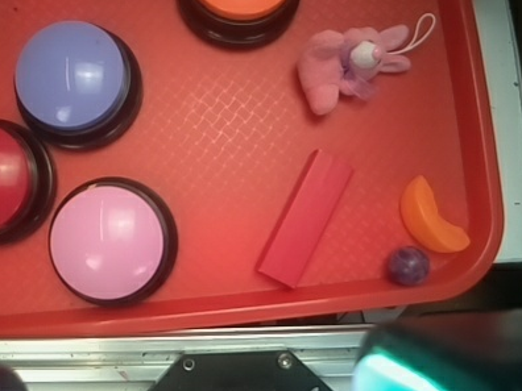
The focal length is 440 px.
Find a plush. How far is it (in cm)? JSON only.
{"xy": [348, 63], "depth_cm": 27.9}
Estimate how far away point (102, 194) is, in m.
0.270
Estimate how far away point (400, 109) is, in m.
0.303
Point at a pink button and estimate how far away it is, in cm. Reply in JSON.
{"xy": [110, 244], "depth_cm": 26.7}
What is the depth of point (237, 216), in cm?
29.9
